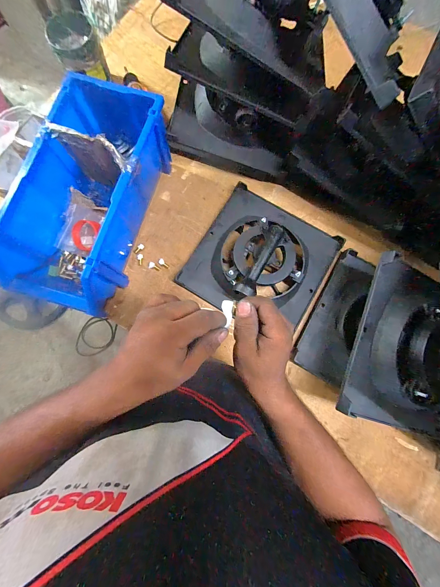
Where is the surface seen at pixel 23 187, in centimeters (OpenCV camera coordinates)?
(-37.3, -20.2, 42.9)

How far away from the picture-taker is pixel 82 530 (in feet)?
0.49

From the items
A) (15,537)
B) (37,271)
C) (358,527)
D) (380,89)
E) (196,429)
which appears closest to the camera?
(15,537)

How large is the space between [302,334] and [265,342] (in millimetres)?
342

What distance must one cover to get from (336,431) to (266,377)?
0.40 m

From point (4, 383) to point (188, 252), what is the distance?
137.4 centimetres

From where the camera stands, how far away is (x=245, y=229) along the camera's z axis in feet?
1.85

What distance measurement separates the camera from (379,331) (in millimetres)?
445

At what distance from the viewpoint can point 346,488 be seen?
30.3 cm

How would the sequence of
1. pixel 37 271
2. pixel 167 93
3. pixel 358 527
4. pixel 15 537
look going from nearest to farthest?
pixel 15 537
pixel 358 527
pixel 37 271
pixel 167 93

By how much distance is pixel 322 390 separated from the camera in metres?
0.56

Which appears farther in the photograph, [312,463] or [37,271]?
[37,271]

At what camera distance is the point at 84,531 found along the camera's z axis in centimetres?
15.0

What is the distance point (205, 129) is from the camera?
0.54 metres

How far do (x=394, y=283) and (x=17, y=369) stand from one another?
1.69m

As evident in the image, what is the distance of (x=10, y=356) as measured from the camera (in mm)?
1275

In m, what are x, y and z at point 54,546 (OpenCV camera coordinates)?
(-0.099, 0.151, 0.143)

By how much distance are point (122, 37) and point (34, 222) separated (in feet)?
2.15

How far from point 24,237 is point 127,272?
0.695 ft

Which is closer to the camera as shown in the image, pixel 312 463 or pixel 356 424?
pixel 312 463

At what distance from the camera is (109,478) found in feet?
0.61

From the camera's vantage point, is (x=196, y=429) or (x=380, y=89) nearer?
(x=196, y=429)

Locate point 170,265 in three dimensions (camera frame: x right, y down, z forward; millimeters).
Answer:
(-122, -71, 575)
